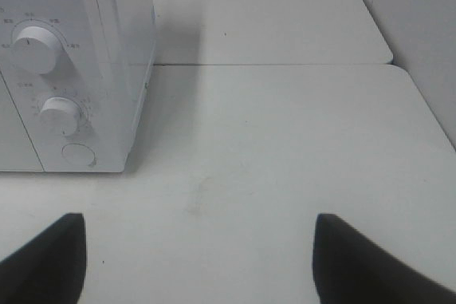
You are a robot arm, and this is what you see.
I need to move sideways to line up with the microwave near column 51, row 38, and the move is 11.8 cm left.
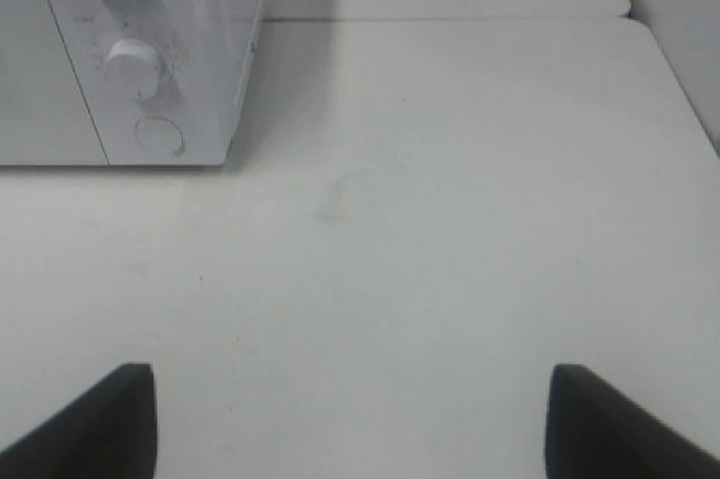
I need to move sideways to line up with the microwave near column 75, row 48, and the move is 18.0 cm left.
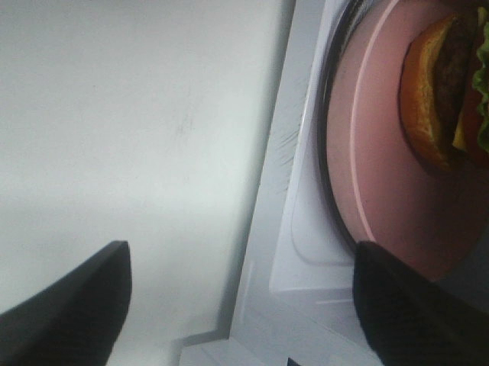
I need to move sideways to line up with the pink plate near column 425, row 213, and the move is 14.1 cm right.
